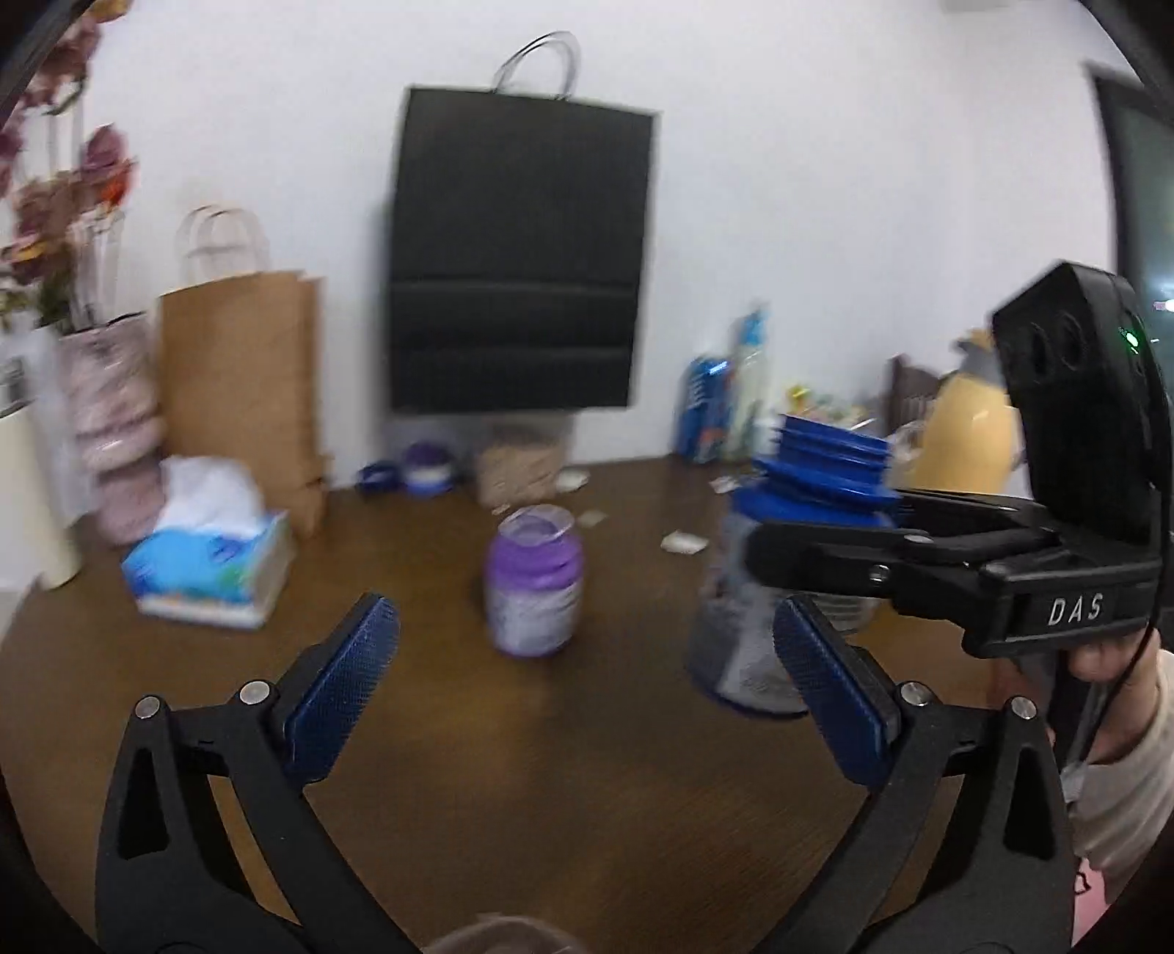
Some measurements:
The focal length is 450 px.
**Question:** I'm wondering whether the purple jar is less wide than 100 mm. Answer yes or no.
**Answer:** Yes.

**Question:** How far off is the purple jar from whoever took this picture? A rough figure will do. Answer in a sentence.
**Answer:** The purple jar sits 282 mm from the camera.

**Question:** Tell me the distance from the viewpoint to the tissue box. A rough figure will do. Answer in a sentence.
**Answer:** The tissue box is at a depth of 248 mm.

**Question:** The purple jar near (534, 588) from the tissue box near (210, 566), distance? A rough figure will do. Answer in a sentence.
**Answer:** The distance from the purple jar to the tissue box is 252 mm.

